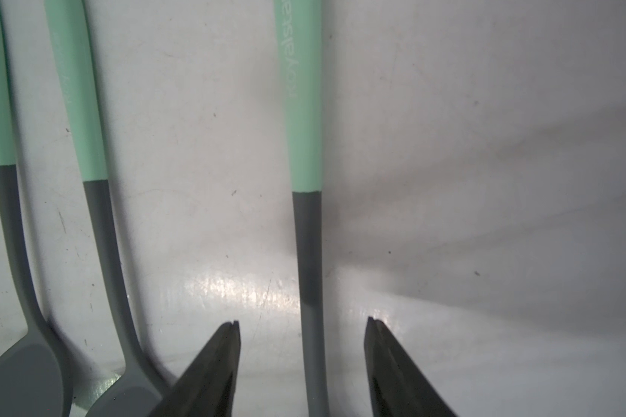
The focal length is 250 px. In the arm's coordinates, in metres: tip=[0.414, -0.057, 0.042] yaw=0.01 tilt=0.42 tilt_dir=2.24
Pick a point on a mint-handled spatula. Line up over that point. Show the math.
Mint-handled spatula: at (133, 395)
Spot straight below the gripper: (312, 306)
Offset right in the image ~ -0.121 m
Offset up in the image ~ -0.082 m
Image right, in the arm's axes = (cos(yaw), sin(yaw)) = (cos(0.01), sin(0.01)) = (1.000, 0.010)
Image up, in the arm's axes = (-sin(yaw), cos(yaw)) = (-0.010, 1.000)
Move = offset right * image right + offset up * image up = -0.121 * (1.000, 0.010) + (-0.082) * (-0.010, 1.000) = (-0.120, -0.083) m
New position = tip + move = (0.414, -0.057) + (-0.120, -0.083) = (0.294, -0.140) m
Distance to move = sqrt((-0.120)**2 + (-0.083)**2) = 0.146 m
Lined up before the move (within 0.02 m)? 0.146 >= 0.02, so no
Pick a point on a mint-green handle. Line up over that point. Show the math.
Mint-green handle: at (303, 7)
Spot straight below the gripper: (312, 306)
Offset right in the image ~ -0.003 m
Offset up in the image ~ 0.113 m
Image right, in the arm's axes = (cos(yaw), sin(yaw)) = (cos(0.01), sin(0.01)) = (1.000, 0.010)
Image up, in the arm's axes = (-sin(yaw), cos(yaw)) = (-0.010, 1.000)
Move = offset right * image right + offset up * image up = -0.003 * (1.000, 0.010) + 0.113 * (-0.010, 1.000) = (-0.004, 0.113) m
New position = tip + move = (0.414, -0.057) + (-0.004, 0.113) = (0.410, 0.056) m
Distance to move = sqrt((-0.004)**2 + 0.113**2) = 0.113 m
Lined up before the move (within 0.02 m)? 0.113 >= 0.02, so no
